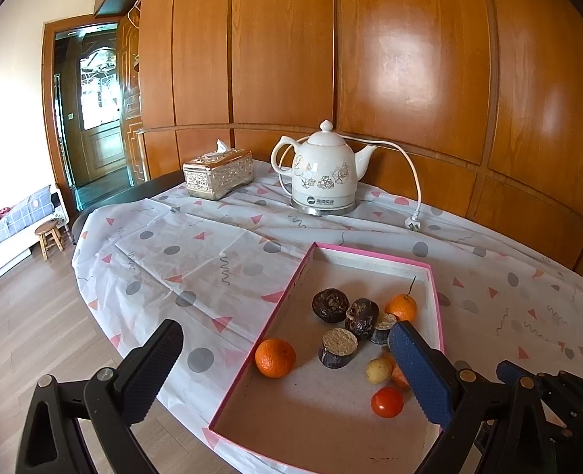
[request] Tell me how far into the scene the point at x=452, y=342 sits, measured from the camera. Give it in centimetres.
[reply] 23.8 cm
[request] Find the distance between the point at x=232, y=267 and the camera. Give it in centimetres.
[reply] 36.6 cm
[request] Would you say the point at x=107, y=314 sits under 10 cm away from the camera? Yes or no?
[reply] no
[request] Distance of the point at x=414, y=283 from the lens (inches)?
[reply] 13.0 in
